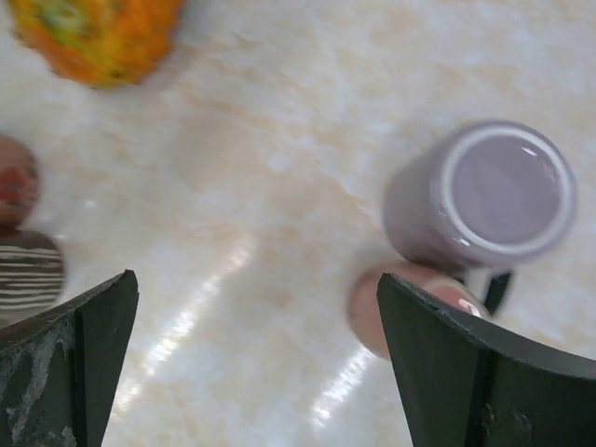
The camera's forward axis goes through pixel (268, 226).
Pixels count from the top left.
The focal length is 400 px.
What translation, in centimeters, carries the fingertip point onto the pineapple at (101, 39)? Express it along the camera axes: x right, y down, z forward.
=> (-9.5, -13.2, 8.9)
